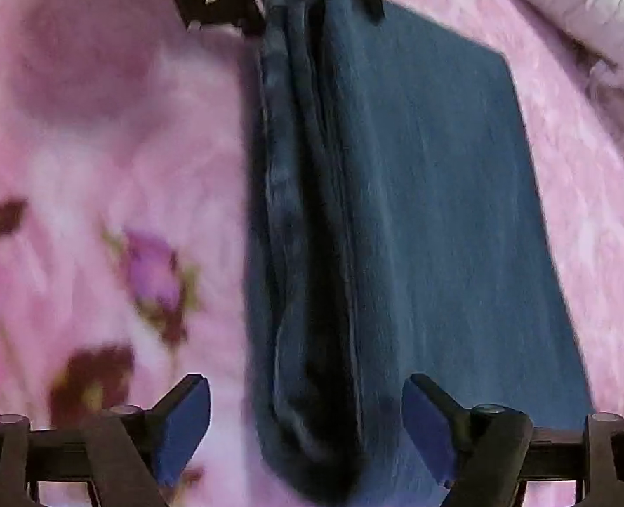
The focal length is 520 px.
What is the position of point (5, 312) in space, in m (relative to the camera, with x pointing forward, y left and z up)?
(0.145, 0.098, -0.018)

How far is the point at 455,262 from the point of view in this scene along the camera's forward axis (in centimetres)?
26.0

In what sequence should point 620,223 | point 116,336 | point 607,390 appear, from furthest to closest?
1. point 620,223
2. point 607,390
3. point 116,336

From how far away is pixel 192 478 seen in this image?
0.545ft

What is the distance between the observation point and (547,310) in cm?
29.6

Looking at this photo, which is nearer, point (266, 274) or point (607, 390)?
point (266, 274)

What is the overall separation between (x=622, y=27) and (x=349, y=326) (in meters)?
0.644

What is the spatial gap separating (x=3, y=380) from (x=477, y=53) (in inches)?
13.15

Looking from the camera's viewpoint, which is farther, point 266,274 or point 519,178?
point 519,178

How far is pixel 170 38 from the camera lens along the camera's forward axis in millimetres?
226

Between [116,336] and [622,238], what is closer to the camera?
[116,336]

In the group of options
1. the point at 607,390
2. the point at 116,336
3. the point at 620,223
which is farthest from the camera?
the point at 620,223

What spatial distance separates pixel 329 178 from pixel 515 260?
142 mm

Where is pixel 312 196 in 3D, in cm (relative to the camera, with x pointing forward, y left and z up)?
(21.4, 0.0, 2.3)

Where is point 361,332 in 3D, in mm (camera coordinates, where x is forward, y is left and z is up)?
(191, -19, -29)

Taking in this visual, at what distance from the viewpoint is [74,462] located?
8.0 centimetres

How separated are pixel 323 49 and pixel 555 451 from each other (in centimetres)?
20.5

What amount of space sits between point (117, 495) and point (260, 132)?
200 mm

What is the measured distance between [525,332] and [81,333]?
0.234 metres

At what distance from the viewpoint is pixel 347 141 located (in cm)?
21.6

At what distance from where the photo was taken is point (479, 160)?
0.968 ft

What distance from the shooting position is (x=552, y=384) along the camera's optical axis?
28.3cm

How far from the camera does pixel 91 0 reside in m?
0.204
